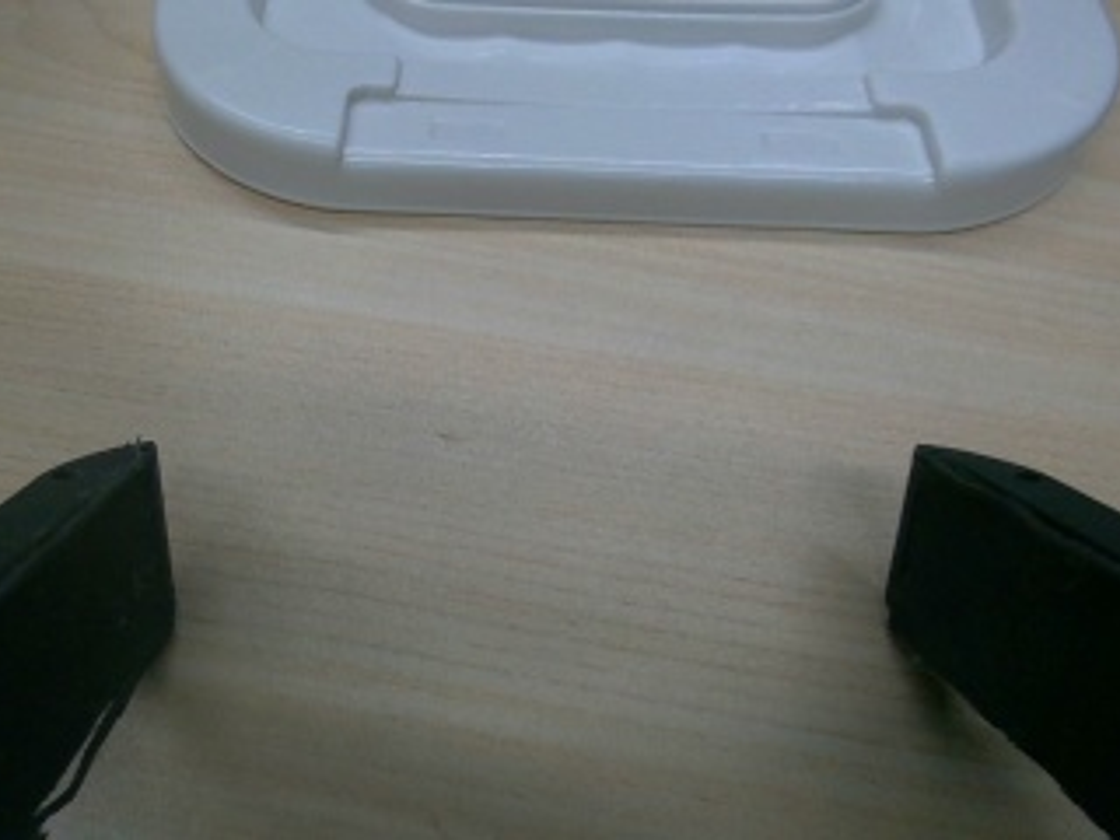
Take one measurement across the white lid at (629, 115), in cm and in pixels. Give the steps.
True size: about 15.2 cm
Endpoints: (173, 115), (1104, 115)
Apparent size = 1104 - 173 = 931 px
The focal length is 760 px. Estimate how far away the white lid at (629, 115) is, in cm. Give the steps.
Depth = focal length * true size / apparent size = 760 * 15.2 / 931 = 12.4 cm
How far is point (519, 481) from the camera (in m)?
0.106
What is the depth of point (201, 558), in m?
0.101
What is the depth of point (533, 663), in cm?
9.4
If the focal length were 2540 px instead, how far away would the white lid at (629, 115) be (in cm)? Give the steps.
Depth = focal length * true size / apparent size = 2540 * 15.2 / 931 = 41.5 cm
